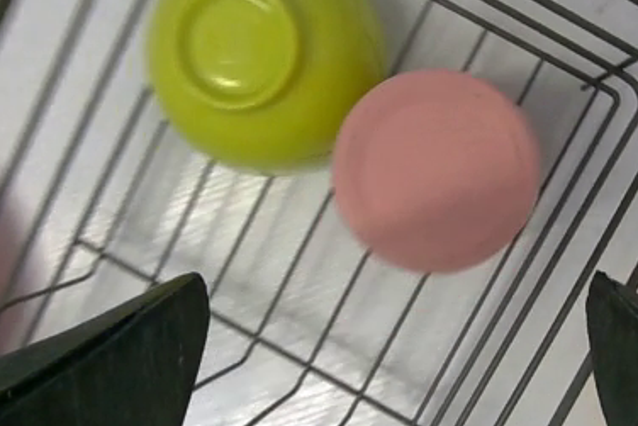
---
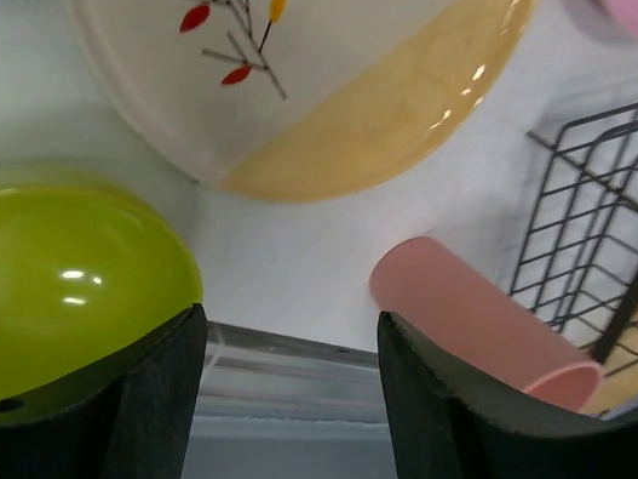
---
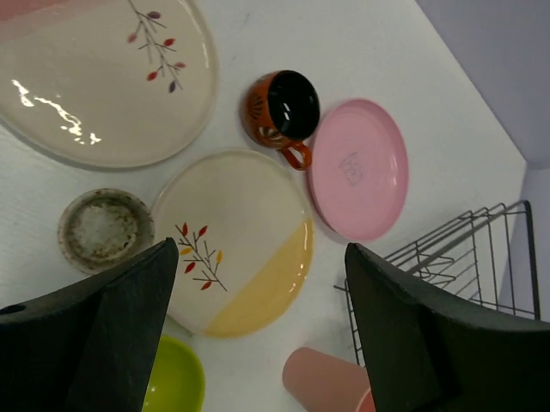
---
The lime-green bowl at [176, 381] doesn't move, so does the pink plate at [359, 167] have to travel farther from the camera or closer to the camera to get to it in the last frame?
closer

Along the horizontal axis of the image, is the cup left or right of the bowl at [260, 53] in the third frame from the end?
right

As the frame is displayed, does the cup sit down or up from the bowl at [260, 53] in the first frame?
down

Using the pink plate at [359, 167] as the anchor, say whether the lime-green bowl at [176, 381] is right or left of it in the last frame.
left

